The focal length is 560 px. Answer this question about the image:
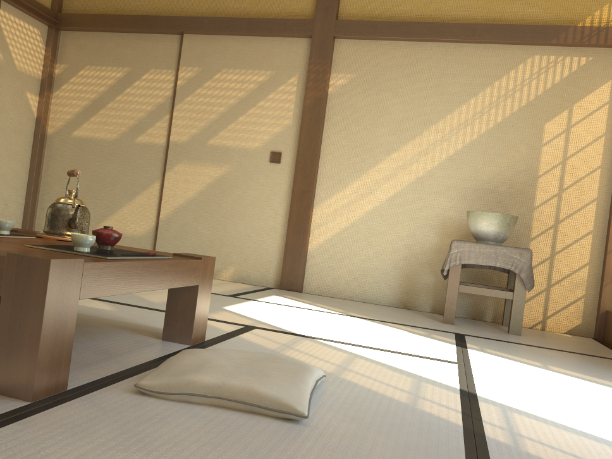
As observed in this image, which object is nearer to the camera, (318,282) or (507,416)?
(507,416)

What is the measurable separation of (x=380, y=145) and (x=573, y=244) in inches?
67.1

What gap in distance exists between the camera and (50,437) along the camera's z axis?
1160 millimetres

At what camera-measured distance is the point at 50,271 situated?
136 centimetres

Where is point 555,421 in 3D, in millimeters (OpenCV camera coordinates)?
(795, 612, 1796)

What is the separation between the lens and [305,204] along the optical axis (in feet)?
15.8

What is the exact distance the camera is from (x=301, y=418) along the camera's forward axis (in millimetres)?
1451

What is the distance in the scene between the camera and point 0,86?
507 centimetres

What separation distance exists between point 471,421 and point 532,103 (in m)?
3.46

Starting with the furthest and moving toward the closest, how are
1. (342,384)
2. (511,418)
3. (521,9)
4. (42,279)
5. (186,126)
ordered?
(186,126)
(521,9)
(342,384)
(511,418)
(42,279)

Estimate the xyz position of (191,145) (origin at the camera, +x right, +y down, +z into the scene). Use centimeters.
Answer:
(-106, -78, 519)

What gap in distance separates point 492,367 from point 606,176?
98.4 inches

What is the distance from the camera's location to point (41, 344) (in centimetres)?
135

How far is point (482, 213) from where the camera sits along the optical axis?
399 centimetres

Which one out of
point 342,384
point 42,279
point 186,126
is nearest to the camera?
point 42,279

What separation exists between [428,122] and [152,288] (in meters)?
3.39

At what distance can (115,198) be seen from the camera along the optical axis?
212 inches

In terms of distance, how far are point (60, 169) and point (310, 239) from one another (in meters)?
2.67

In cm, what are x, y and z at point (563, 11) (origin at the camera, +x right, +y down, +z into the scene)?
(203, -172, 445)

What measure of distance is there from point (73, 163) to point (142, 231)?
1.03 meters

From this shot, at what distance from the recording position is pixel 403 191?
4.69m

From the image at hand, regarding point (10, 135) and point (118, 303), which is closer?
point (118, 303)
